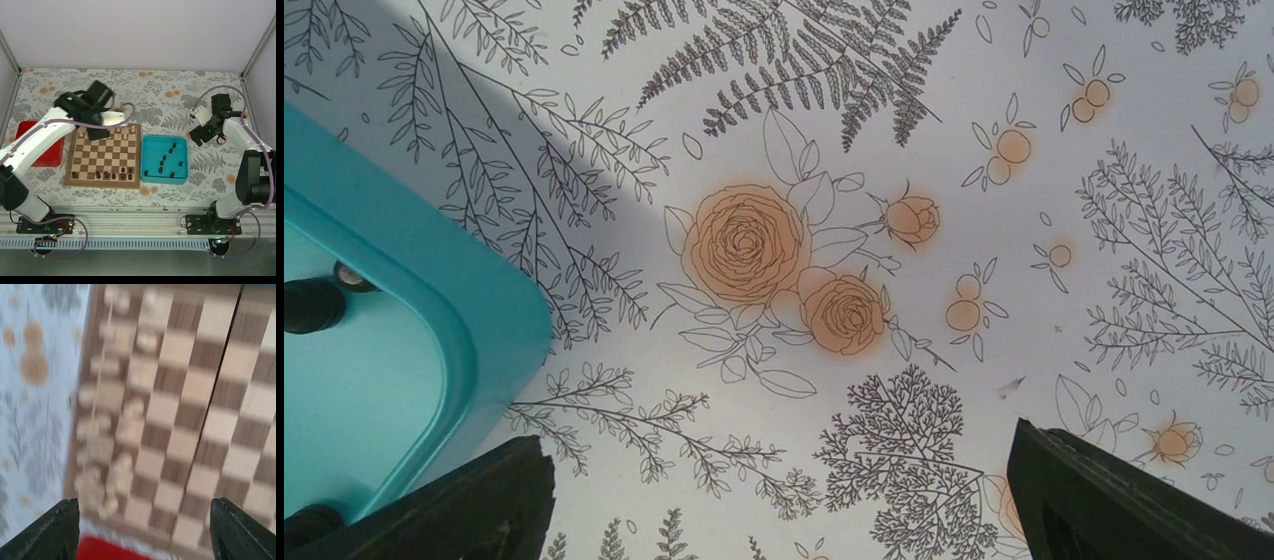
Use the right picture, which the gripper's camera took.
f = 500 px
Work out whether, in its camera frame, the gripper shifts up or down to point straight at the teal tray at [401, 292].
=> up
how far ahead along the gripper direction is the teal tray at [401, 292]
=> 1.5 centimetres
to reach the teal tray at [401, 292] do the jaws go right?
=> no
